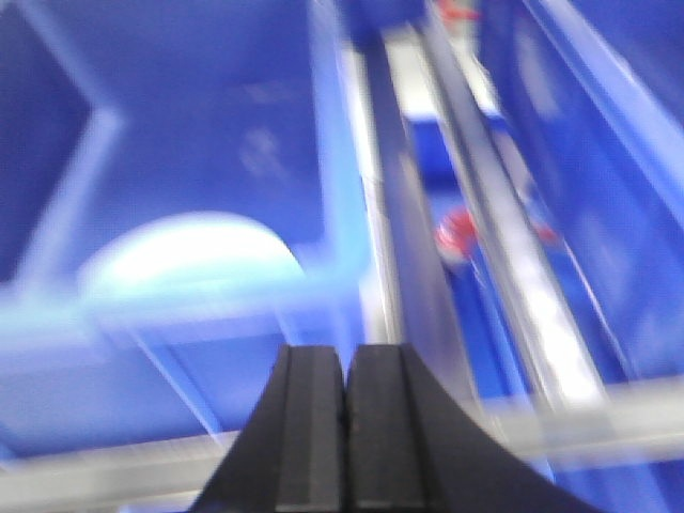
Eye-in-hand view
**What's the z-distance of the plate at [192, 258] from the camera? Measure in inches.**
~16.9 inches

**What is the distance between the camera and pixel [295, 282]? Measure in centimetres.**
~22.0 centimetres

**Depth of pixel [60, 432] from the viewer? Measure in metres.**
~0.327 metres

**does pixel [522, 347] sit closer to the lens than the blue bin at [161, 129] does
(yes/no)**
yes

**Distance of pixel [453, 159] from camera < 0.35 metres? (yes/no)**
no

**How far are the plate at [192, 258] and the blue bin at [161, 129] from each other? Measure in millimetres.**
~252 millimetres

